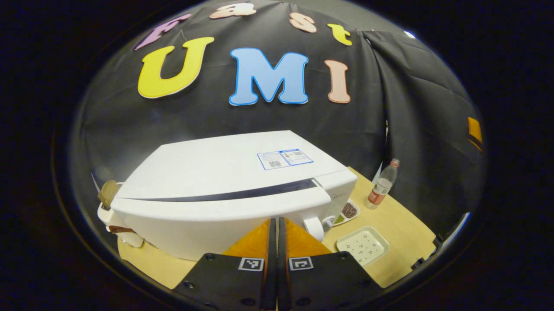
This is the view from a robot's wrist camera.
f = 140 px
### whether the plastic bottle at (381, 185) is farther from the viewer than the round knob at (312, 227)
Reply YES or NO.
YES

